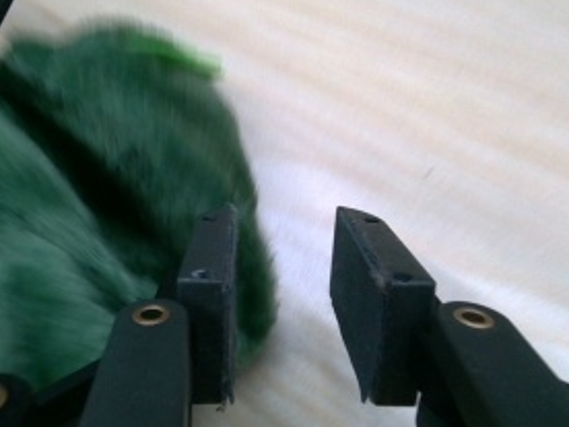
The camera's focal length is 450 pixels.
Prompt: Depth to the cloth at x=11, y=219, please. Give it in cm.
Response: The depth is 8.2 cm.

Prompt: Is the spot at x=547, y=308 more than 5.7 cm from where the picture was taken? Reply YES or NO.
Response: YES

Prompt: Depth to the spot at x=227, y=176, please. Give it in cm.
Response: The camera is 10.5 cm from the spot at x=227, y=176.

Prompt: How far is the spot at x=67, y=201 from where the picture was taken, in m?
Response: Approximately 0.087 m.

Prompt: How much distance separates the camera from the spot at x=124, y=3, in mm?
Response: Depth: 211 mm.

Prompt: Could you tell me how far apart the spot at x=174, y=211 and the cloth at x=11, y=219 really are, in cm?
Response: About 3.2 cm, straight-line.

